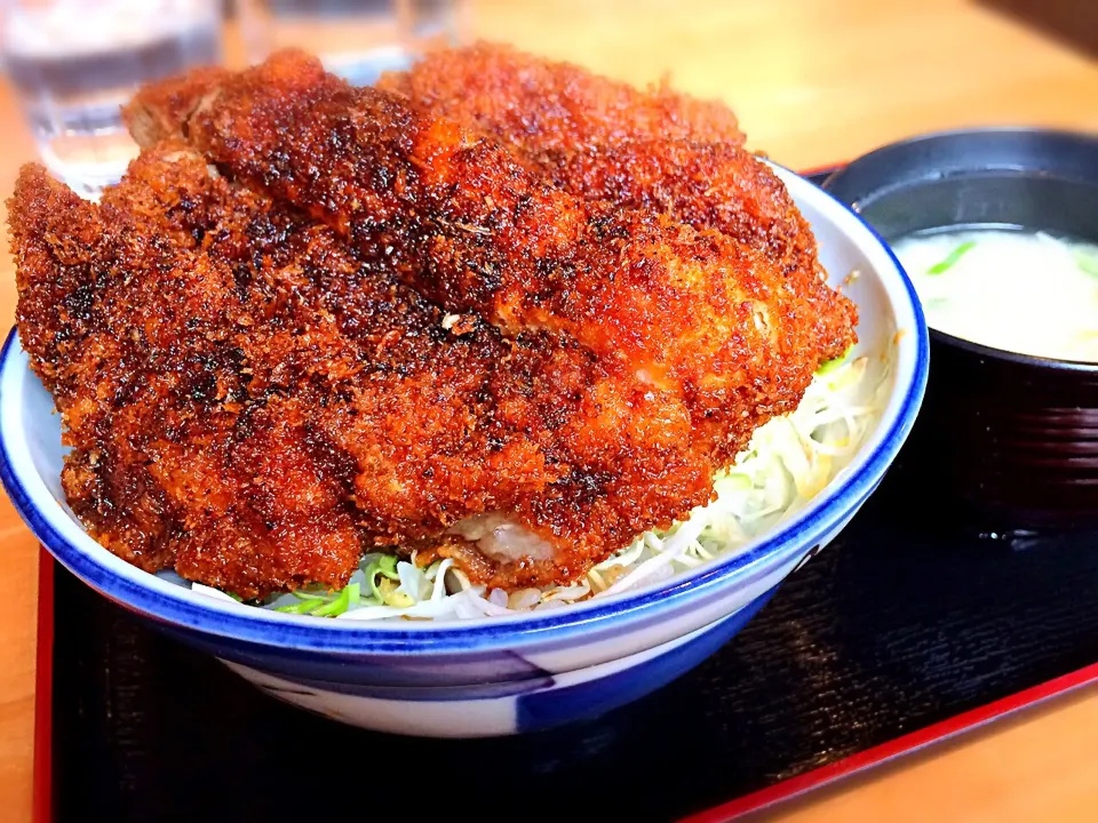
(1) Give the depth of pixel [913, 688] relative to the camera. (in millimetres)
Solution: Approx. 266 mm
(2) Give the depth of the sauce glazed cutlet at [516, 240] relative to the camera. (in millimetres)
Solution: Approx. 240 mm
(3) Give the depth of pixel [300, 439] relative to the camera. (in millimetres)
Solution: Approx. 231 mm
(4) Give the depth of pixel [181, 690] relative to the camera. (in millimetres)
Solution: Approx. 266 mm
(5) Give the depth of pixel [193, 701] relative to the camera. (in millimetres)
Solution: Approx. 264 mm
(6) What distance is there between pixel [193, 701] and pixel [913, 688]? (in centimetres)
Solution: Approx. 14.6 cm
